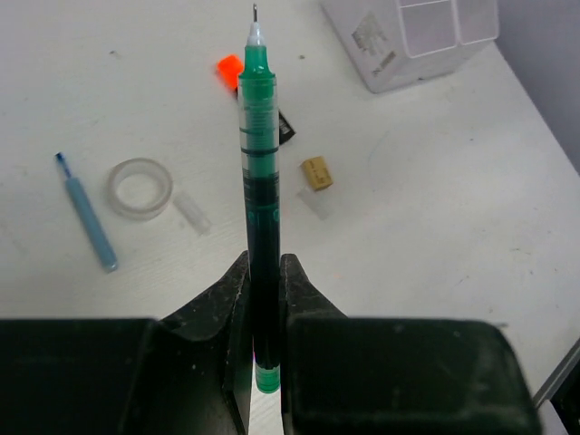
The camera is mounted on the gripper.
Question: How far is the surface at (119,26) from me, looking through this camera? I need it in centimetres. Just the number.
Answer: 34.7

Question: Check: the green pen at pixel (258,173) nearer than 5.1cm to camera?
Answer: No.

Question: Depth to the surface at (345,44), please. I need it in centimetres. Just the number.
Answer: 45.2

Question: Let me know whether the surface at (238,314) is farther from the camera than 3.7cm.
Answer: Yes.

Question: Report the point-to-point distance between the green pen at pixel (258,173) and the surface at (530,230). I need it in centimetres. Just the number.
Answer: 53.5

Question: How far is the surface at (224,289) from where the picture was taken? I need it in centimetres. Just the number.
Answer: 10.1

